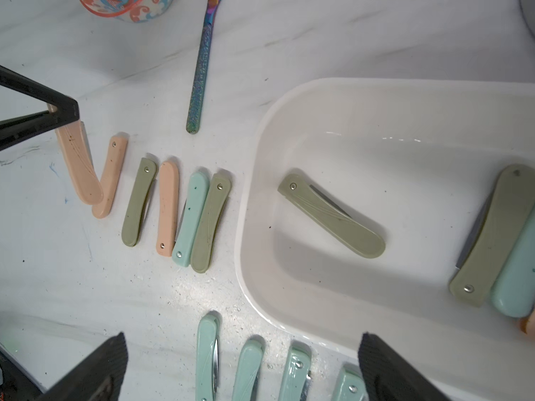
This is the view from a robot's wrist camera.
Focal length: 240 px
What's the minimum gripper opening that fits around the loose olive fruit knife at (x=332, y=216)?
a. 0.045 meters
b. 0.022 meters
b. 0.022 meters

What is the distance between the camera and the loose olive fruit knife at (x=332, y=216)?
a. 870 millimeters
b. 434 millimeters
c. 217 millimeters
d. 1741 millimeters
c. 217 millimeters

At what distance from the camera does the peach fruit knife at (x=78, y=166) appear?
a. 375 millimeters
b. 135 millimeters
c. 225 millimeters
c. 225 millimeters

